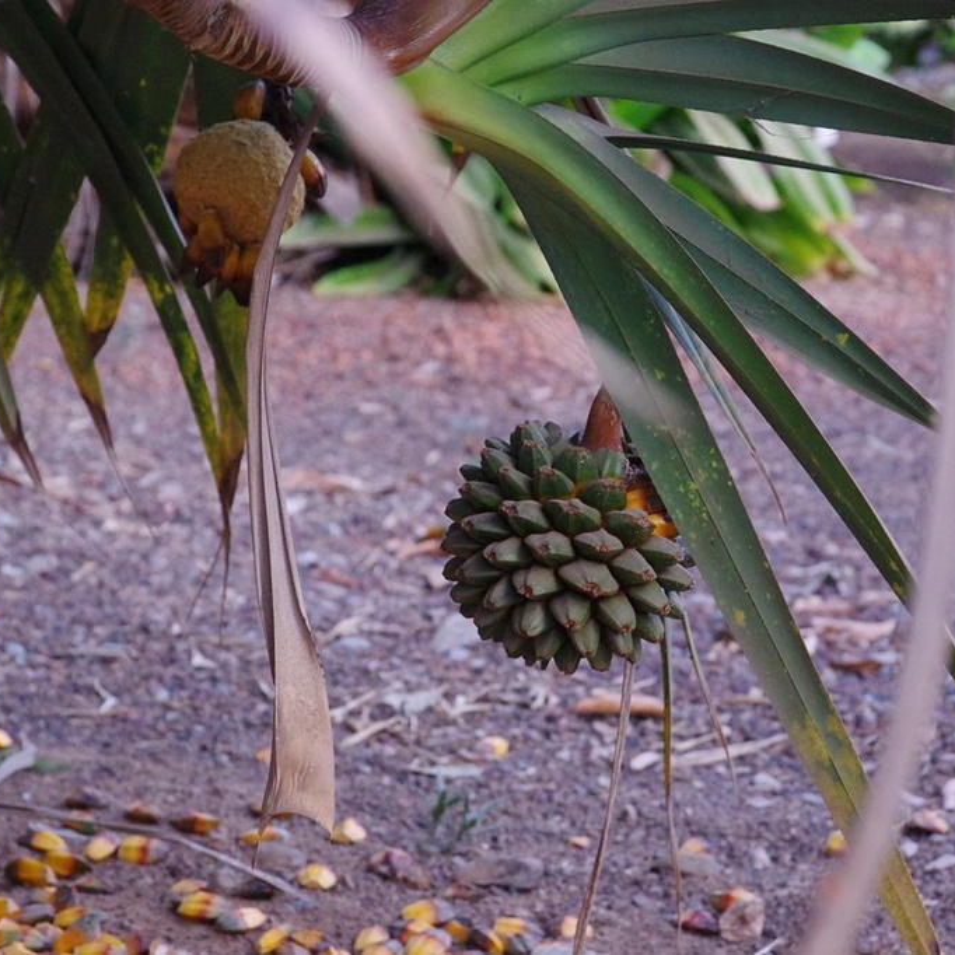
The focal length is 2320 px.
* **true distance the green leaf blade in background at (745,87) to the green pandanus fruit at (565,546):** 40cm
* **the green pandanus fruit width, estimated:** 17cm
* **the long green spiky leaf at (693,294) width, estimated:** 5cm
